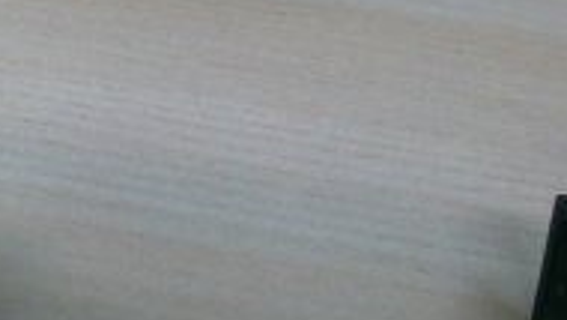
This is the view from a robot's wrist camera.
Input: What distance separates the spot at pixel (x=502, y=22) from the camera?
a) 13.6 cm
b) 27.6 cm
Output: a)
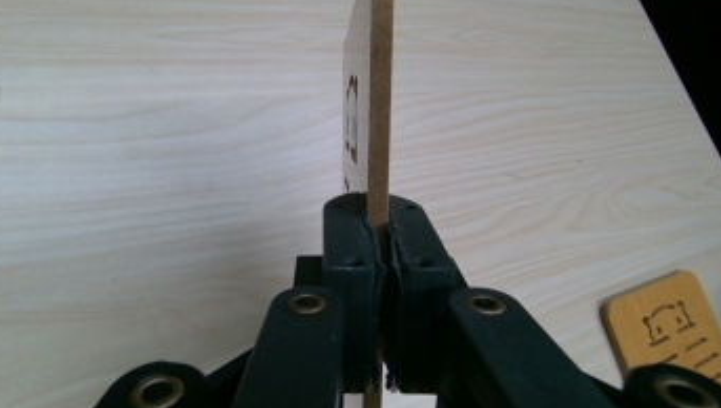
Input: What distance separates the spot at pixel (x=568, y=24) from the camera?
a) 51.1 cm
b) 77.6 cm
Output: a)
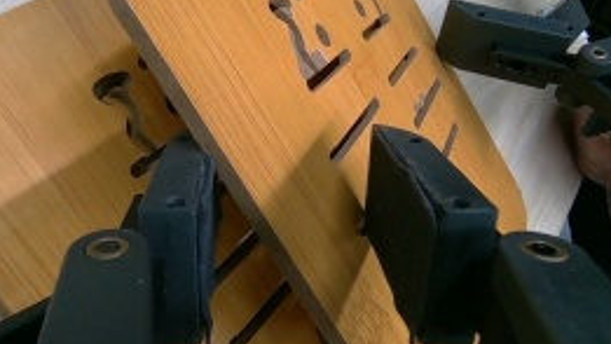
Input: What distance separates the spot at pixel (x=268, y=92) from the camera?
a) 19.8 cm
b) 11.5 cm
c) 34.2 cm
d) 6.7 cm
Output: b)
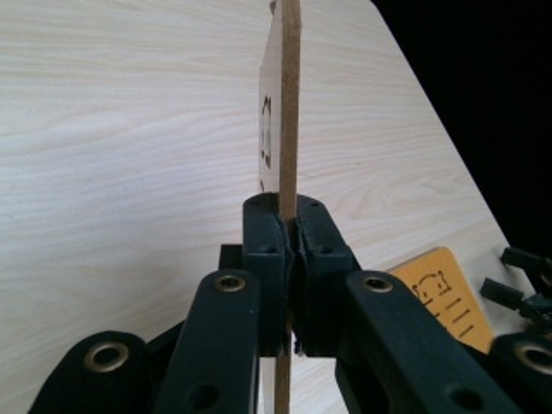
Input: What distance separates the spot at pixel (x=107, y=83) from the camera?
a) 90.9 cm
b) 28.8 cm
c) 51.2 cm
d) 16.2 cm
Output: b)
